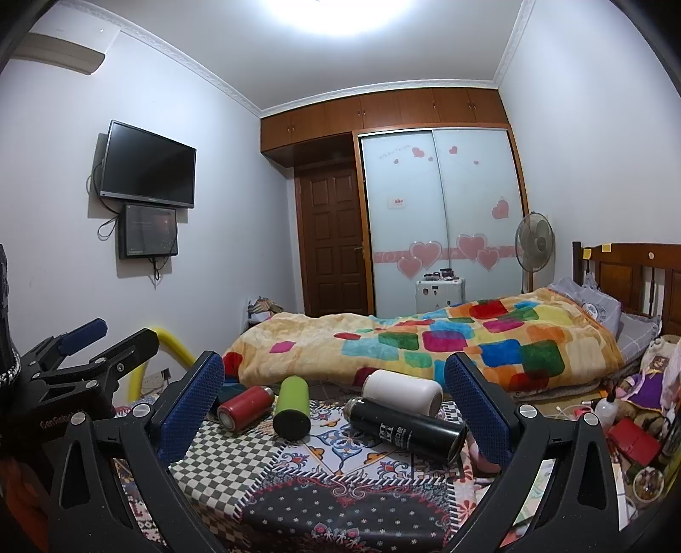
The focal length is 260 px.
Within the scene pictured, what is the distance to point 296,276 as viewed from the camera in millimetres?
3251

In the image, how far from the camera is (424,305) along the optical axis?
1880 mm

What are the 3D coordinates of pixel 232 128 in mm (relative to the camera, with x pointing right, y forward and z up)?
(-926, 2004, 1422)

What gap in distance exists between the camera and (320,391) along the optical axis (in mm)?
792

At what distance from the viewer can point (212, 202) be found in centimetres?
183.2

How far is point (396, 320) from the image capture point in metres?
1.319

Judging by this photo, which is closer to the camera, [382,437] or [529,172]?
[382,437]

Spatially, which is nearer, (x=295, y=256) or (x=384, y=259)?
(x=384, y=259)

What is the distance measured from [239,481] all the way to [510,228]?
249.7 centimetres

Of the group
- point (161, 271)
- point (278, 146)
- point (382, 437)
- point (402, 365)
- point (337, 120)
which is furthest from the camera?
point (278, 146)

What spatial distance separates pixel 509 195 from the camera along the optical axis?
1.891 metres

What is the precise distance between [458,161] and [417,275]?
3.679 feet

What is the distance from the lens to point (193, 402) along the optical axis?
3.16 inches

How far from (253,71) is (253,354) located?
2254 mm

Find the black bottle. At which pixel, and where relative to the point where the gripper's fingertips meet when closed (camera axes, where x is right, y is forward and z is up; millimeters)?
(409, 430), offset (109, 195, -176)

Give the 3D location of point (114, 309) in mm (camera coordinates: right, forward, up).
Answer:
(-1132, 1014, -141)

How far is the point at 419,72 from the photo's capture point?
177.1 centimetres

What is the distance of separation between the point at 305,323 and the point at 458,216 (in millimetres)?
1724
